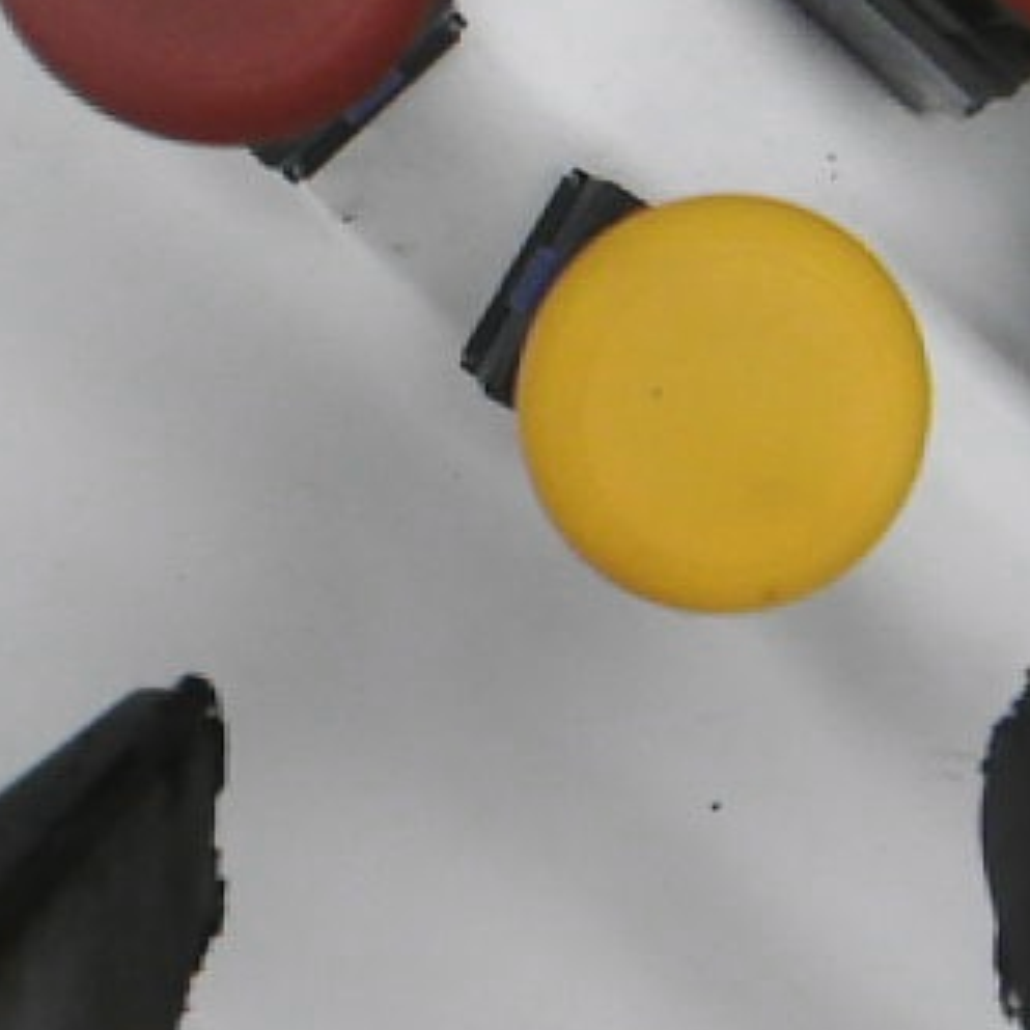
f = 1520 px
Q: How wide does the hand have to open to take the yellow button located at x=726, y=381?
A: 1.5 inches
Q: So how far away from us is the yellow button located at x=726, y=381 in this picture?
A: 5.3 inches
